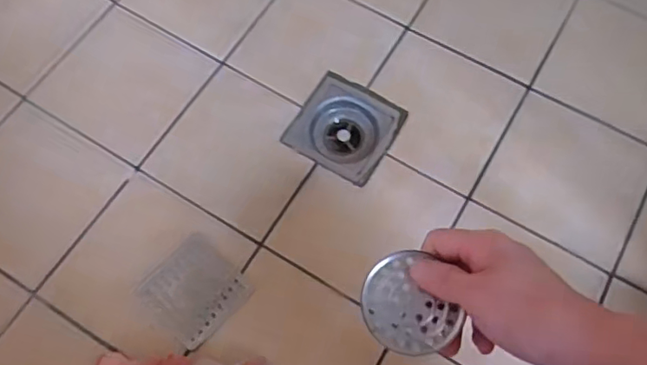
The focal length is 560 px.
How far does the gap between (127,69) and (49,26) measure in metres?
0.100

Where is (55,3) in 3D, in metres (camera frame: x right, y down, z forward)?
(-0.298, -0.199, 0.622)

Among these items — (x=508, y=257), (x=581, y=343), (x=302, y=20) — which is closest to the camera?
(x=581, y=343)

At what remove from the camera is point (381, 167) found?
0.569 metres

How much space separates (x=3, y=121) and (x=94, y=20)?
0.476 ft

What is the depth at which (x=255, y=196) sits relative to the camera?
1.815 ft

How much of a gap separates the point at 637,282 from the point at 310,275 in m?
0.306

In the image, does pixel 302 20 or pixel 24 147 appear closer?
pixel 24 147

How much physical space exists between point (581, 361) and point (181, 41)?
508mm

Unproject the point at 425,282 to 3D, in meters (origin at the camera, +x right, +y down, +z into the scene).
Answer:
(0.061, 0.060, 0.337)

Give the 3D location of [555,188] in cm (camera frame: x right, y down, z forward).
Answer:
(23.5, 0.6, 56.6)

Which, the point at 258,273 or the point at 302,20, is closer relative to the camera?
the point at 258,273

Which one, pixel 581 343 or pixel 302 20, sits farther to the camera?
pixel 302 20

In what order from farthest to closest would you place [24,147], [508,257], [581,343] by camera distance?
[24,147] > [508,257] > [581,343]

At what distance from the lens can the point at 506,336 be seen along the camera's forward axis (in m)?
0.289

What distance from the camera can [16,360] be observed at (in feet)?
1.767

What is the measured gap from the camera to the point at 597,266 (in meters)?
0.532

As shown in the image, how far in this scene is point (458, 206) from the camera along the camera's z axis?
1.820 feet

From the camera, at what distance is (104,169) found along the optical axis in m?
0.559

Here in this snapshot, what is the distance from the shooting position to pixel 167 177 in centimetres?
55.7

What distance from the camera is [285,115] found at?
58.9 cm

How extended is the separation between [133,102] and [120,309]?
216mm

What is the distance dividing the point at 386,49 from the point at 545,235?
10.19 inches
